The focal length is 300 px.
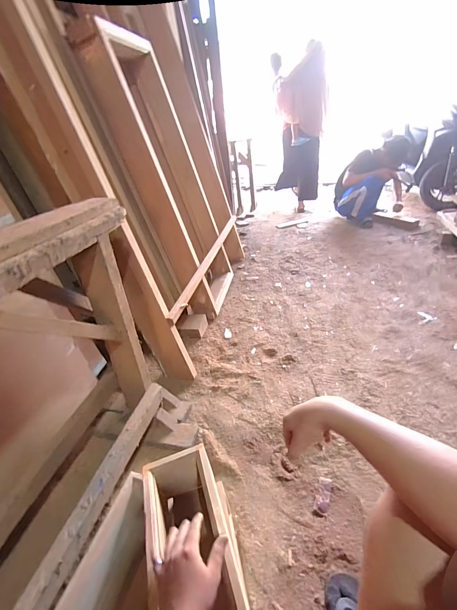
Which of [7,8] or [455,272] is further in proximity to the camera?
[455,272]

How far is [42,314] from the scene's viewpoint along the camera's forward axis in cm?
97.5

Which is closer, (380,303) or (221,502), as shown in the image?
(221,502)

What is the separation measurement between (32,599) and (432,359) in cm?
143.1

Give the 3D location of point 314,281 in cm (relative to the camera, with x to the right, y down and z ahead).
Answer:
(56.2, -15.4, 197.5)

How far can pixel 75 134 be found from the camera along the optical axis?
80.1cm

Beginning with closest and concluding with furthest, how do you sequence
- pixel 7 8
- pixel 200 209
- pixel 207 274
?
pixel 7 8 → pixel 200 209 → pixel 207 274

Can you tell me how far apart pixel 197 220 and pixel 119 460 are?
1.34 meters

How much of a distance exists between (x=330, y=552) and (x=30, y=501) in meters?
0.74

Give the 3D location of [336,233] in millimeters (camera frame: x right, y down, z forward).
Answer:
(920, -605, 2587)

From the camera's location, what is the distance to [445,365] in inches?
48.32

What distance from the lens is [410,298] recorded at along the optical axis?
1650mm

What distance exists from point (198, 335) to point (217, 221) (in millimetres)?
919

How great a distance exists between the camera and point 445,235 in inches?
83.85

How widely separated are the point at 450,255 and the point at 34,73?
7.438 feet

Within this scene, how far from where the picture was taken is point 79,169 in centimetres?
84.7

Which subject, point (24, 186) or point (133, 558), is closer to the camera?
point (133, 558)

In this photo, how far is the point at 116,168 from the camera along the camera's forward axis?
3.890 ft

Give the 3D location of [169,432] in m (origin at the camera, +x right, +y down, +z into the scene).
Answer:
(-0.201, 0.431, 1.031)

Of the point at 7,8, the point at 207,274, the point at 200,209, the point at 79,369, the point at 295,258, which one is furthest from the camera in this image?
the point at 295,258

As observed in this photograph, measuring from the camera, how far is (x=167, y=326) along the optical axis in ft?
3.73

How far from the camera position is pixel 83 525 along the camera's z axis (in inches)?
25.72

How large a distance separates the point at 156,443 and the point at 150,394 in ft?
0.60
